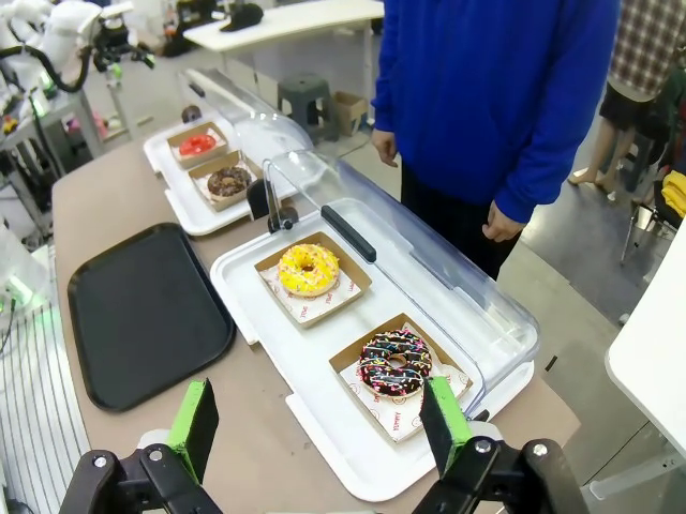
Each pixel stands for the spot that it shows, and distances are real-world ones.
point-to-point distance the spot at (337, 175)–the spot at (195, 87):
43.4 cm.
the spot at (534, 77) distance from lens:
48.0 cm.
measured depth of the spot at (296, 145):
63.3 cm.
